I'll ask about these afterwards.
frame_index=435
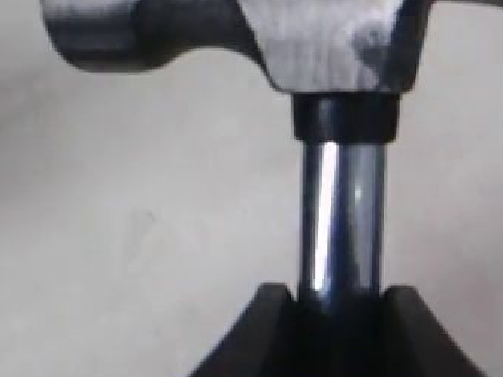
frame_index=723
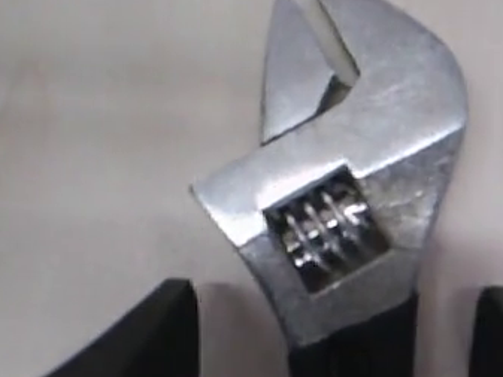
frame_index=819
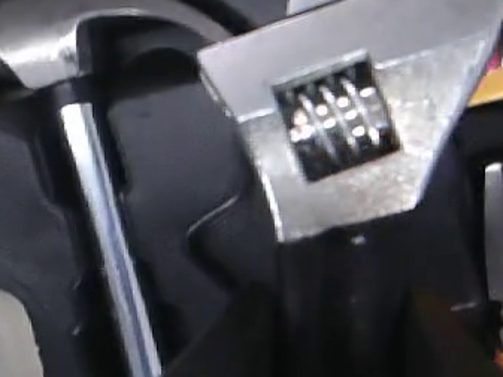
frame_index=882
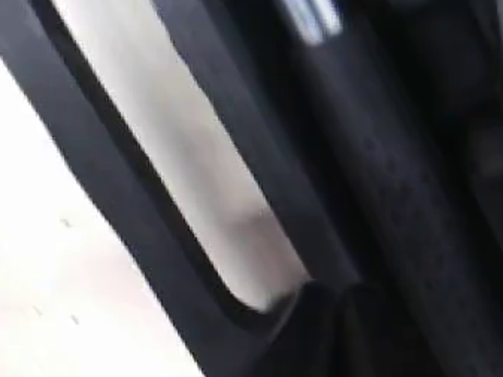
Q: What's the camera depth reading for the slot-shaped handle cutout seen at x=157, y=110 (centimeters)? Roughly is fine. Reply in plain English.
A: About 17 centimetres.
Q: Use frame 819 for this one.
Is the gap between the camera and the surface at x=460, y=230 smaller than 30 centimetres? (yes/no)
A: yes
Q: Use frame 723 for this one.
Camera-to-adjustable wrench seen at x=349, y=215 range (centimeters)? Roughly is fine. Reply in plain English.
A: Somewhere near 12 centimetres.
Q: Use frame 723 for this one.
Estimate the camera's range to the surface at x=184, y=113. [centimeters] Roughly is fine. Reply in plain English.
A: Maybe 13 centimetres.
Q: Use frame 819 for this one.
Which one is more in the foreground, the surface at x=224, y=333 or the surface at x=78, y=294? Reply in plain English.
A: Looks like the surface at x=224, y=333.
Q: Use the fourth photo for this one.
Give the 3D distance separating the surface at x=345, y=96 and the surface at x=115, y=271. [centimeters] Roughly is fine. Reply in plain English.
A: Roughly 9 centimetres in a straight line.
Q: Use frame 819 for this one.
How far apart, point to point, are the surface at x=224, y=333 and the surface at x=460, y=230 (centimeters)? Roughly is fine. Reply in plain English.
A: Approximately 12 centimetres.
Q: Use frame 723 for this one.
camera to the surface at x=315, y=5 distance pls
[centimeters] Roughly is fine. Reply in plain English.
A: I'd estimate 13 centimetres.
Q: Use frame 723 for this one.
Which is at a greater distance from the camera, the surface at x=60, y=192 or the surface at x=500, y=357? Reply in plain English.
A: The farther one is the surface at x=60, y=192.
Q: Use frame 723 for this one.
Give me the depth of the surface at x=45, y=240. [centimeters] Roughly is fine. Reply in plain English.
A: About 13 centimetres.
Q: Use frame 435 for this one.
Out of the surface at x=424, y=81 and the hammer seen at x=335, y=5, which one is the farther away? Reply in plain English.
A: The surface at x=424, y=81, by depth.
